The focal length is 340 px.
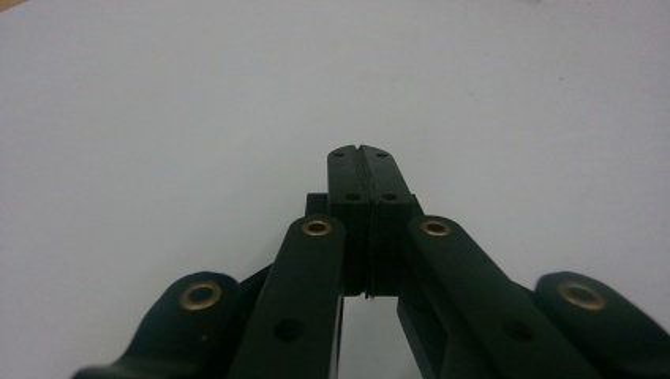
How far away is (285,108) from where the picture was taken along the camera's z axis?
7.15 inches

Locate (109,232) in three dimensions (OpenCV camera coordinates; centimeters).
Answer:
(-9.5, 1.8, 14.4)

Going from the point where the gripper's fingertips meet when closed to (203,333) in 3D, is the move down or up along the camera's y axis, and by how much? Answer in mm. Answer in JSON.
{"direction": "down", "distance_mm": 27}

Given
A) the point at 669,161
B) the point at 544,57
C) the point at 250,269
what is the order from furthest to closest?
the point at 544,57, the point at 669,161, the point at 250,269

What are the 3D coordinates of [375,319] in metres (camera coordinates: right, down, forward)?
(0.014, 0.046, 0.122)

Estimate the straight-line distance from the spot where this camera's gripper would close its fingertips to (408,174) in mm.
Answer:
56

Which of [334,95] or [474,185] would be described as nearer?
[474,185]

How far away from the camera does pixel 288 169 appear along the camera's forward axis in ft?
0.52

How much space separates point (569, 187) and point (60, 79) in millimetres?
278

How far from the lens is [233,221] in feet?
0.48

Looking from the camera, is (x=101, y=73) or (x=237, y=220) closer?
(x=237, y=220)

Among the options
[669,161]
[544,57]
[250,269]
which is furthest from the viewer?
[544,57]

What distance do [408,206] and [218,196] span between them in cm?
9.9

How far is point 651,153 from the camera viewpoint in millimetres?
159

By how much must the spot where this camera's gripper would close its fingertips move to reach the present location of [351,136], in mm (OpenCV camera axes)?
(3, -22, 62)

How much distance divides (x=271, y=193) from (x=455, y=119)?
0.327ft

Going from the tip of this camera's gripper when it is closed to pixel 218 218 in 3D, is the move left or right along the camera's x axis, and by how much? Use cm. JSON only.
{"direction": "left", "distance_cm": 5.4}

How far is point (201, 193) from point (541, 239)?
14.5cm

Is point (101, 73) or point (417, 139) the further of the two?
point (101, 73)

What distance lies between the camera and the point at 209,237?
0.14 m

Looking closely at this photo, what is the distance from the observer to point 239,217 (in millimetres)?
146

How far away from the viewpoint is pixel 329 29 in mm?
220

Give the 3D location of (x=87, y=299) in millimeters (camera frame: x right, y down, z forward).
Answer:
(-93, 41, 128)

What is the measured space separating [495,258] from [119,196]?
0.16 metres

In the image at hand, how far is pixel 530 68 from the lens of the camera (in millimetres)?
194

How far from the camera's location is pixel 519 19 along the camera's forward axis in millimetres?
221

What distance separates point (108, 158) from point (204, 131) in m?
0.05
